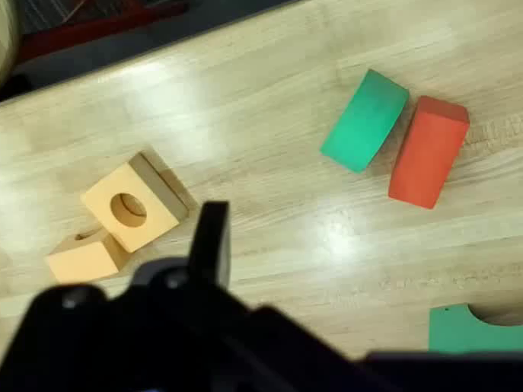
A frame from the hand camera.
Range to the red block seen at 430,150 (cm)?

41.3 centimetres.

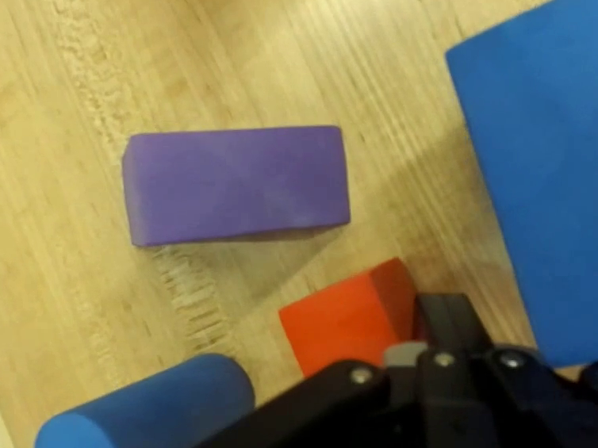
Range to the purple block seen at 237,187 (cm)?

20.1 centimetres.

